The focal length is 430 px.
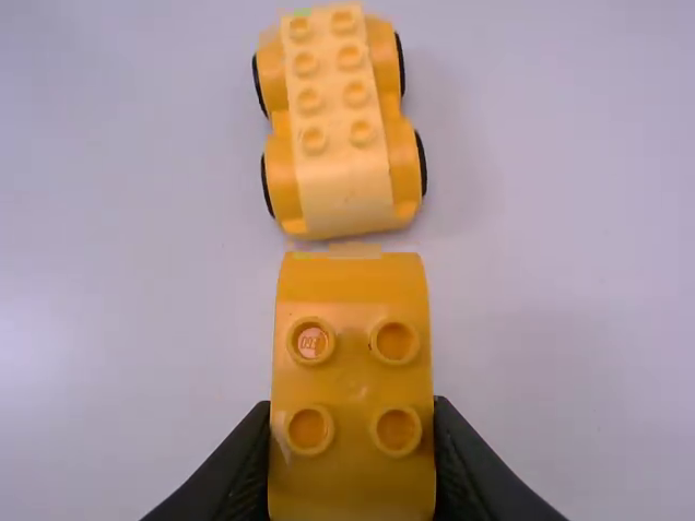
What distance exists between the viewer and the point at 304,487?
0.078 metres

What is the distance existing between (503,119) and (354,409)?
0.154 m

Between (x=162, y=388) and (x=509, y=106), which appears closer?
(x=162, y=388)

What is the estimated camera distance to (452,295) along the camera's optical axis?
0.546ft

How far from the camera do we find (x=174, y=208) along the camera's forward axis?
18.6 centimetres

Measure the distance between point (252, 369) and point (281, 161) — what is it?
79 millimetres

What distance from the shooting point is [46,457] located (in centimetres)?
16.1

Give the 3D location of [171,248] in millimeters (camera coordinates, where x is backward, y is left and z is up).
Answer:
(-181, 74, 5)

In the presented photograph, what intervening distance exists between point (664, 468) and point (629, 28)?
185 millimetres

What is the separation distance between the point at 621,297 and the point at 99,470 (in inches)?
8.15

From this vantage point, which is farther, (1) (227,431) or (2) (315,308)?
(1) (227,431)

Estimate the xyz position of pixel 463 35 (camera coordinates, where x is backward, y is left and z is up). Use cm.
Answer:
(-20.0, -5.4, 10.5)

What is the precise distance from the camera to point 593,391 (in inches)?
6.02

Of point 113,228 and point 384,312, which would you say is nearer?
point 384,312

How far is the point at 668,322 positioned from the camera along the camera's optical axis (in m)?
0.158

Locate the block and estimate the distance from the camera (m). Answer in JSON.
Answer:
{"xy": [352, 381], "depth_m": 0.081}

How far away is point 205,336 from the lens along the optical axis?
0.554ft

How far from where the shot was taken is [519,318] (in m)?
0.162
